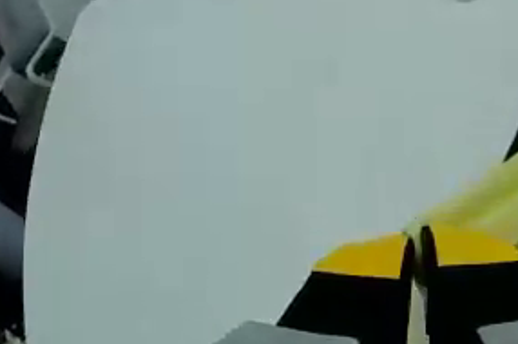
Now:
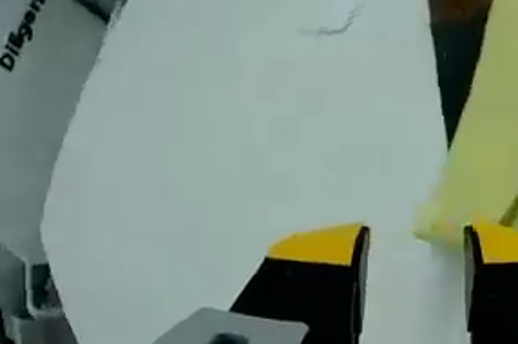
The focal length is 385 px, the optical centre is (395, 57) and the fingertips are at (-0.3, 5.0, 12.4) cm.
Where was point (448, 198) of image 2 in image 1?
[476, 203]
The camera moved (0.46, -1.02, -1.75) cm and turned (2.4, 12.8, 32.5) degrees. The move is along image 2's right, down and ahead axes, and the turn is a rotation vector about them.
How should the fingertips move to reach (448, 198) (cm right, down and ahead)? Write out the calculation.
In image 1: (476, 203)
Lens distortion: too large to triangulate
Estimated depth ≈ 16.3 cm
Right of the camera ≈ 2.4 cm
Down from the camera ≈ 6.3 cm
From the fingertips = (right, down, depth) − fingertips = (2.4, 6.3, 16.3) − (-0.3, 5.0, 12.4) = (2.7, 1.3, 3.9) cm
Between the fingers? no
